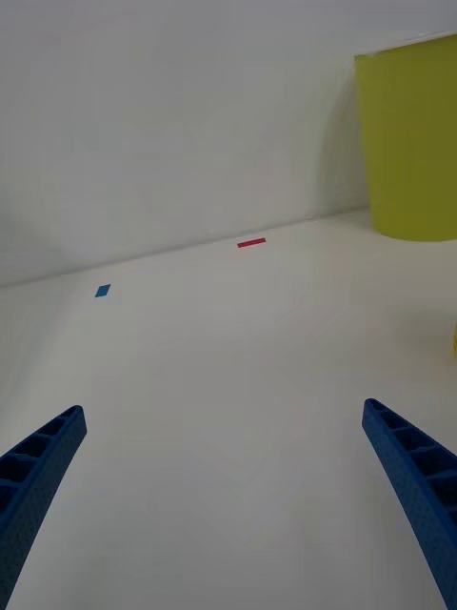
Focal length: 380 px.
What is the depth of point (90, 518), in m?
0.256
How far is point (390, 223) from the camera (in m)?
0.516
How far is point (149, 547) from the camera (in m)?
0.230
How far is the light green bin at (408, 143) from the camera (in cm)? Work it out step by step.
Physical span ≈ 22.5 cm
Edge pixels: (406, 46), (406, 239)
Span in pixels = 239 - 46 = 193 px
Depth = focal length * physical span / span in pixels = 380 * 22.5 / 193 = 44.3 cm
